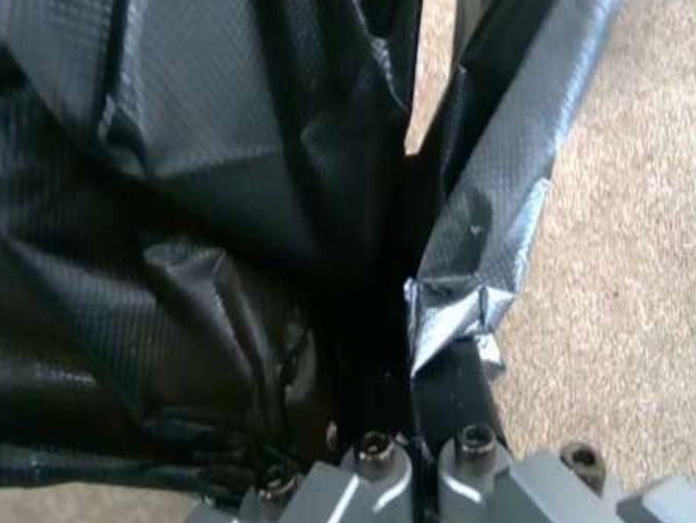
<question>Point (96, 517) and point (648, 311): which one is nearer to the camera?</question>
<answer>Point (96, 517).</answer>
<question>point (584, 430) further than 30 inches from cam
Write 1 for yes and 0 for no.</question>
<answer>0</answer>
<question>Between point (662, 299) and point (656, 54), which is at greater depth?</question>
<answer>Farther: point (656, 54)</answer>
<question>How far away does point (628, 22) sit from the point where this was shot?</question>
<answer>That's 18.1 inches.</answer>
